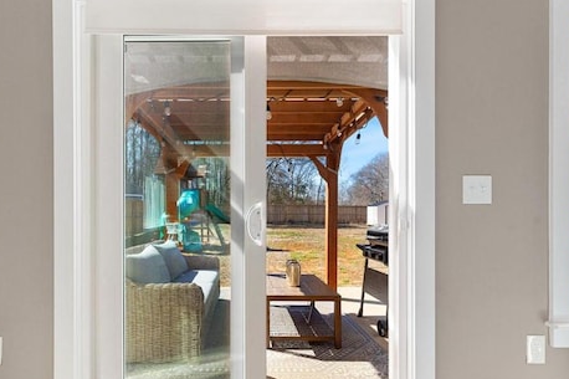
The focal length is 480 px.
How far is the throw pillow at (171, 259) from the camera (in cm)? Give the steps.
Opposite edges: (158, 243), (176, 279)
True span: about 19.6 cm
Span in the image = sqrt((176 - 158)^2 + (279 - 243)^2) = 40 px
Distance = focal length * true span / span in the image = 480 * 19.6 / 40 = 235.2 cm
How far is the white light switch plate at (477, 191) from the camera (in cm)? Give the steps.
Opposite edges: (462, 189), (492, 189)
True span: about 13.7 cm
Span in the image = 492 - 462 = 30 px
Distance = focal length * true span / span in the image = 480 * 13.7 / 30 = 219.2 cm
